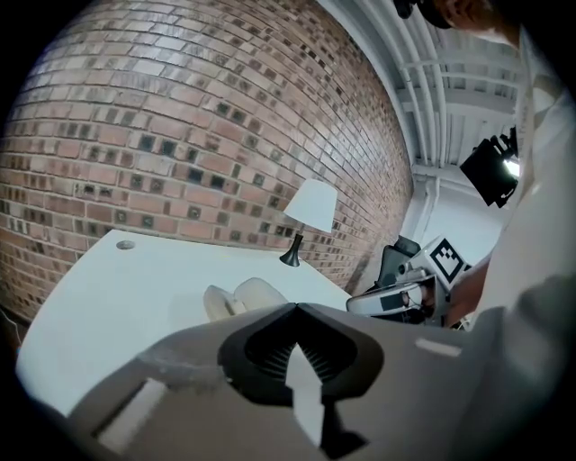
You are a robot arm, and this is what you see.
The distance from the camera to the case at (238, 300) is 257 millimetres.
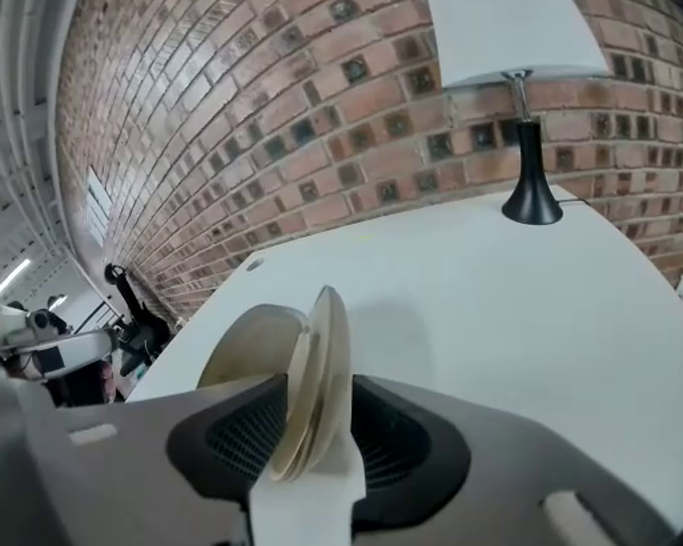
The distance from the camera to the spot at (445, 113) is 279 millimetres.
